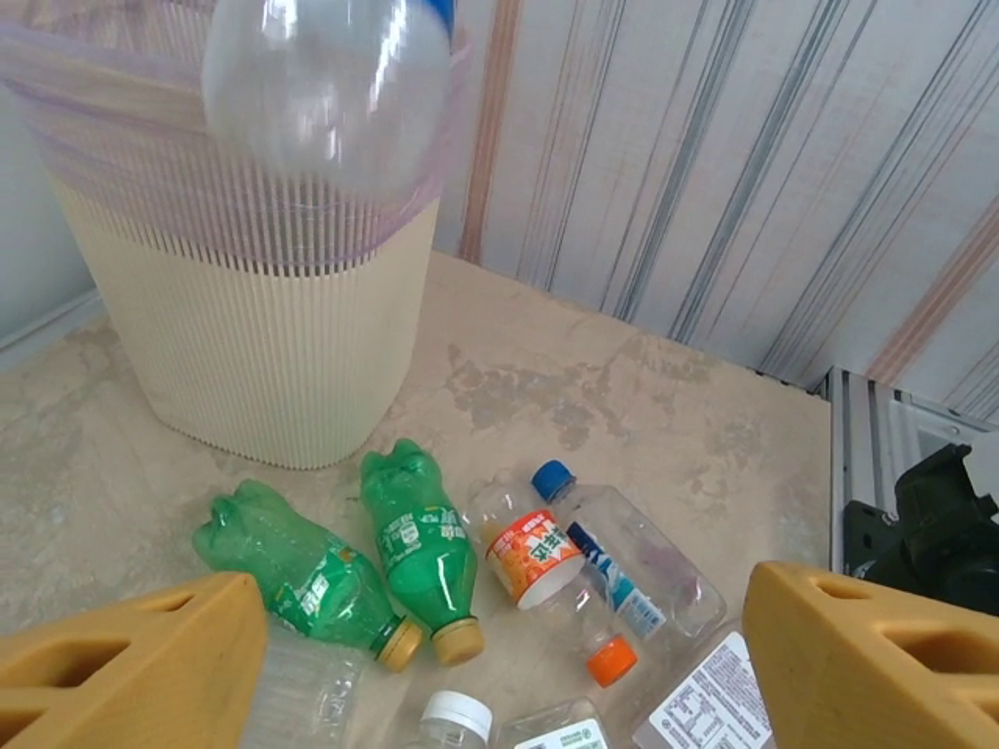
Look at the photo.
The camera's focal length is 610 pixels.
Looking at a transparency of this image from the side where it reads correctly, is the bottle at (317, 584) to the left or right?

Left.

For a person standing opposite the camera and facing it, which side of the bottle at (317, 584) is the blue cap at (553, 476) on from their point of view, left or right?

Left.

